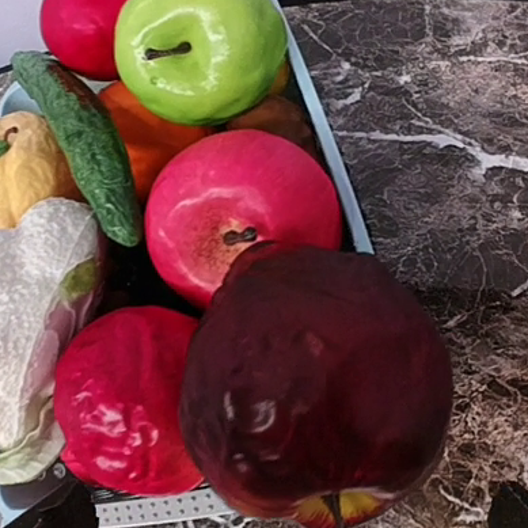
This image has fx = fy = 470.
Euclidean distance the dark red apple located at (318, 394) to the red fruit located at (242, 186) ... 8.5 centimeters.
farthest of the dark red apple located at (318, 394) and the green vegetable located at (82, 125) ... The green vegetable.
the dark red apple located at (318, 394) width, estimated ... 6.6 centimeters.
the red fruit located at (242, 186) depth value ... 15.5 centimeters.
